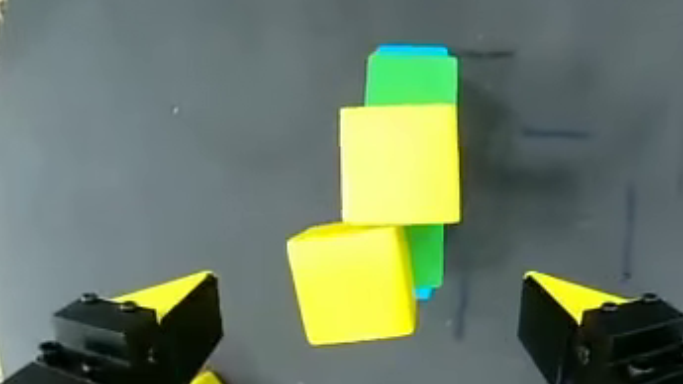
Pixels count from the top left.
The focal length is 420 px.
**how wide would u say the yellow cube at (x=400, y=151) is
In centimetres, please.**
3 centimetres

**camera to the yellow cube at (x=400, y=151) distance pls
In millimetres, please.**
106 millimetres

